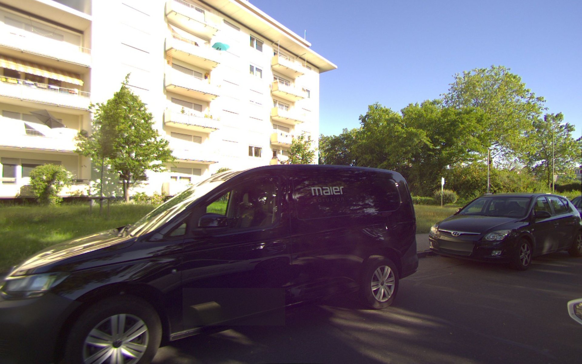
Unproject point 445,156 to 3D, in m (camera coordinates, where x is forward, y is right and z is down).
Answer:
(31.37, 16.03, -2.74)

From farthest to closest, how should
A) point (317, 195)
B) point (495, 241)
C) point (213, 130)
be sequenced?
point (213, 130) > point (495, 241) > point (317, 195)

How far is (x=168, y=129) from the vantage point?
80.4 feet

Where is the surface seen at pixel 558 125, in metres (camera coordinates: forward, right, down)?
(39.18, 34.85, -7.46)

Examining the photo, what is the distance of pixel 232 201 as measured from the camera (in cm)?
442

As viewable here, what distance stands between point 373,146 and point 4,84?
35.3m

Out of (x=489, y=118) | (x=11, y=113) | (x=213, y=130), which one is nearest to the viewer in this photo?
(x=11, y=113)

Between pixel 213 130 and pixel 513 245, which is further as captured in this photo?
pixel 213 130

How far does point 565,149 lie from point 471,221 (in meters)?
45.4

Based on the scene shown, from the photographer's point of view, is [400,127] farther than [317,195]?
Yes

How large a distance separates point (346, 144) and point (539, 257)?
1534 inches

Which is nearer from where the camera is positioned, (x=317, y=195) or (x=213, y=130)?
(x=317, y=195)

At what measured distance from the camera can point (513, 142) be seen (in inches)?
1275

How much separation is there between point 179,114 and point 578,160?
1944 inches

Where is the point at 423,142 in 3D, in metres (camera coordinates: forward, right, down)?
(30.94, 13.54, -4.16)

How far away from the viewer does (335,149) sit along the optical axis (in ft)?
147

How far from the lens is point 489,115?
30.0 meters

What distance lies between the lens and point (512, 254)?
5719 mm

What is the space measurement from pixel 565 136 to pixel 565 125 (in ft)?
6.45

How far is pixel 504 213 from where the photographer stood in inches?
243

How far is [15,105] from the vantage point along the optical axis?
18.5 m

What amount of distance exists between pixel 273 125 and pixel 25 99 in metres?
21.7

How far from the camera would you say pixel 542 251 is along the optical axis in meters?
7.20
